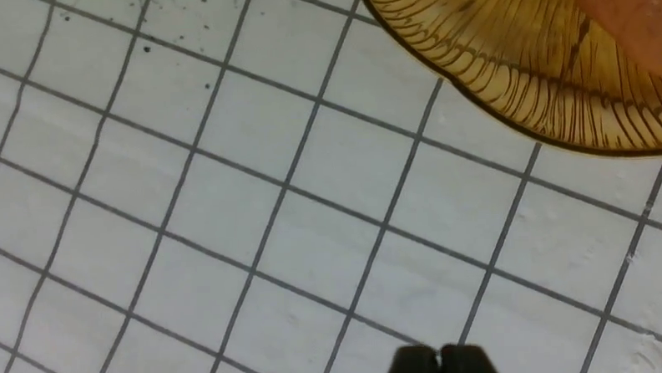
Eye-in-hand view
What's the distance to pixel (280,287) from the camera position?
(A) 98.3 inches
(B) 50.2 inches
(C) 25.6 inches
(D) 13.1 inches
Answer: D
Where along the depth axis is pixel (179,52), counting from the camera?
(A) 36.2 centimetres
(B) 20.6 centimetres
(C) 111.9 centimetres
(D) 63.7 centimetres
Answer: A
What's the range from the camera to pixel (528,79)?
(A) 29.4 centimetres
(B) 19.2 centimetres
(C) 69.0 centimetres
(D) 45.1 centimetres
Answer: A
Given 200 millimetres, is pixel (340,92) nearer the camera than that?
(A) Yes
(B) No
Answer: B
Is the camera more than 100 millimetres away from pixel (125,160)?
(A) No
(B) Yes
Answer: B
